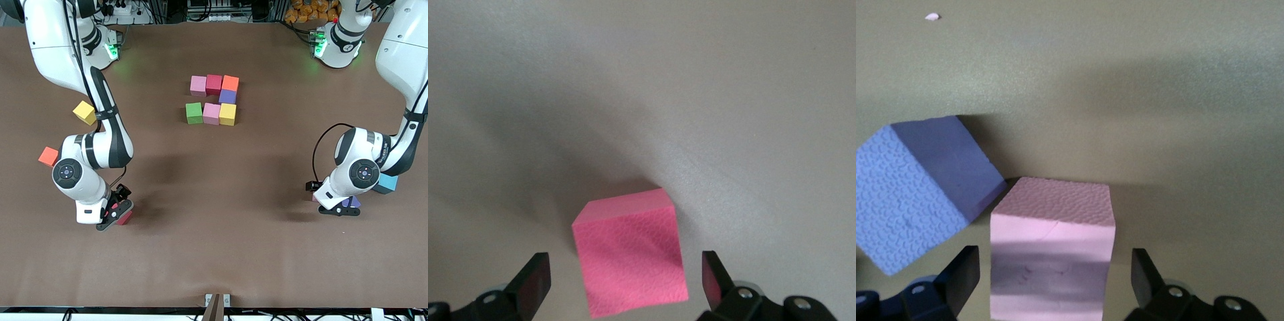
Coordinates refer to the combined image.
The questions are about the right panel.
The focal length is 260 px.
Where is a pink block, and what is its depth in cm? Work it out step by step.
Position in the image: (1053, 221)
Edge pixels: (991, 249), (1111, 249)
Size in the image = 1111 - 991 = 120 px
Physical size ~ 5.9 cm
Depth = focal length * physical size / size in the image = 260 * 5.9 / 120 = 12.8 cm
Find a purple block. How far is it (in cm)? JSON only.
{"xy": [917, 194], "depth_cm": 12.2}
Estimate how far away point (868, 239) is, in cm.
13.1
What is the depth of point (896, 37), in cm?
16.1
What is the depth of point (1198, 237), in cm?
18.1
